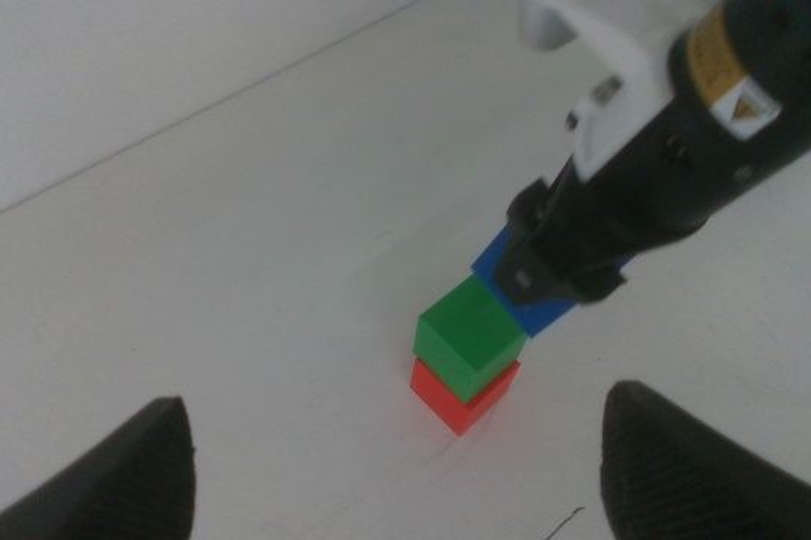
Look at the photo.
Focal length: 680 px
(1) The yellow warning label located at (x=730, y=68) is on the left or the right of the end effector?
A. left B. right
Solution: B
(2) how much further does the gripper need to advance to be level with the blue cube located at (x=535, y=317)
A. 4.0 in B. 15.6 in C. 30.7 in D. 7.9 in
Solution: D
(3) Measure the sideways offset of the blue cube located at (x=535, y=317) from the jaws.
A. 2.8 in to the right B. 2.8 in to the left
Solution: A
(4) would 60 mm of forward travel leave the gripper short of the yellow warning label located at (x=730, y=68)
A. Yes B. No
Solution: A
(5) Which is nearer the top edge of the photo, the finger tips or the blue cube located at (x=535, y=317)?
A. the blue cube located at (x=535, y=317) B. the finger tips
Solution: A
